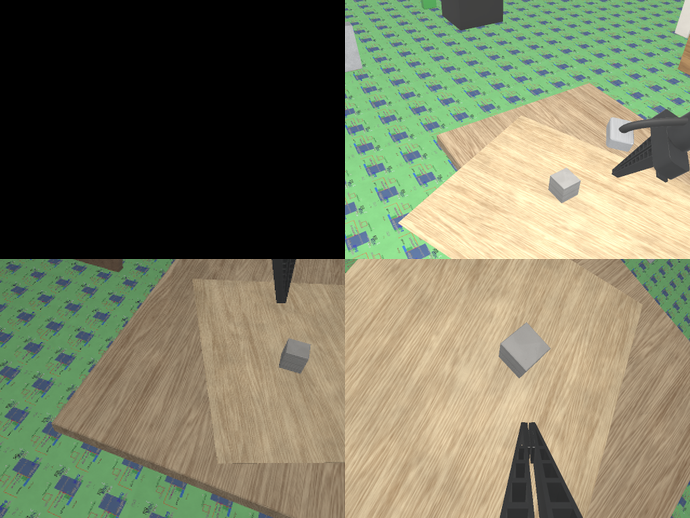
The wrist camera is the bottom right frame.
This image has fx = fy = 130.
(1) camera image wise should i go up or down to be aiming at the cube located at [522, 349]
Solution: up
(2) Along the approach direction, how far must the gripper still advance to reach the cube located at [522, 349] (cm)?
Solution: 8.2 cm
